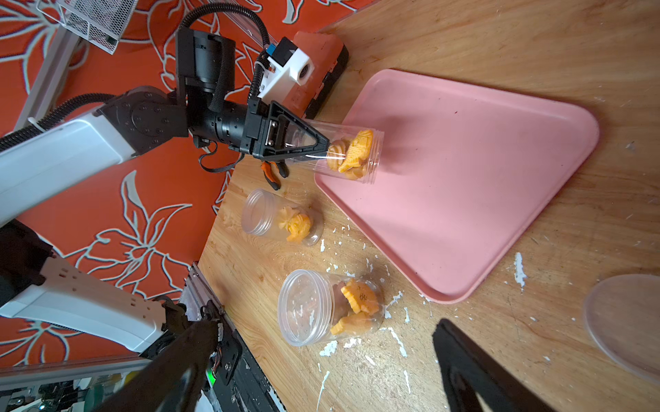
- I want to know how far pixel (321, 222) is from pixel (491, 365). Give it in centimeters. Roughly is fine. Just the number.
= 35
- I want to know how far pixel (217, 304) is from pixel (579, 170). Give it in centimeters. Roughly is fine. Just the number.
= 66
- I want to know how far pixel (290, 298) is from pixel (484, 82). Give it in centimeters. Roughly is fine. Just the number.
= 33
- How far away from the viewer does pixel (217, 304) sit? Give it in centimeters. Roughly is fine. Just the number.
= 57
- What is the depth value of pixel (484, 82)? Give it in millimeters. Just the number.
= 285
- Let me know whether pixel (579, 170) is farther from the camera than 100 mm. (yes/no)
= yes
